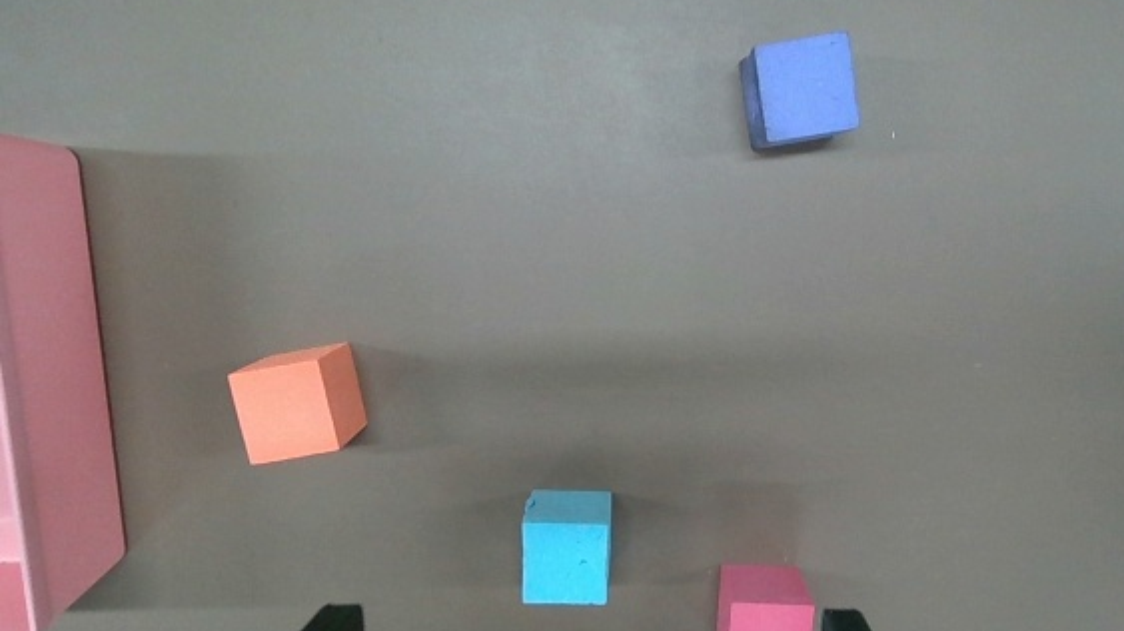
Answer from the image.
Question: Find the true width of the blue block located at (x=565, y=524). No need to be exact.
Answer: Roughly 2 inches.

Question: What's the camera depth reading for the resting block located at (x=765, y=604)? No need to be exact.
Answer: Roughly 21 inches.

